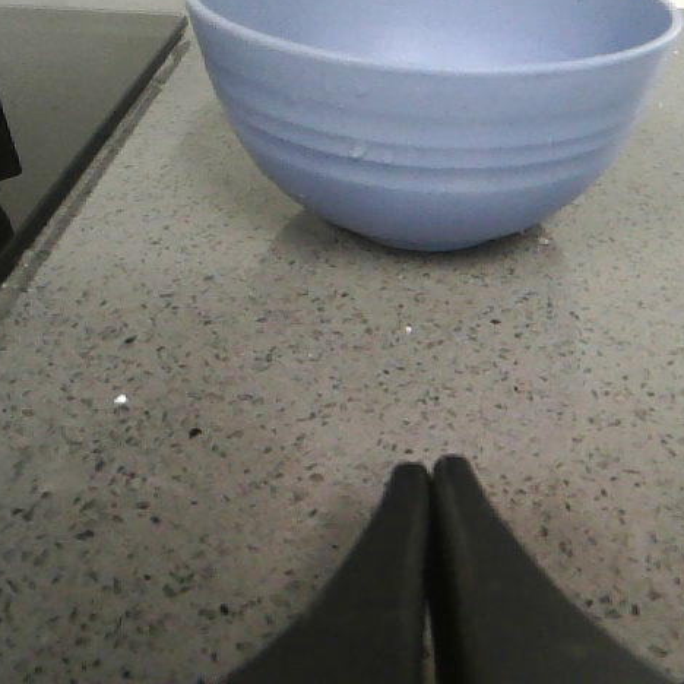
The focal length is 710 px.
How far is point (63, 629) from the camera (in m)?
0.13
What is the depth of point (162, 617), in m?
0.13
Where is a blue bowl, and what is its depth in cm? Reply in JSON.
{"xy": [431, 108], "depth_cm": 17.3}
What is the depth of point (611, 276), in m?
0.24
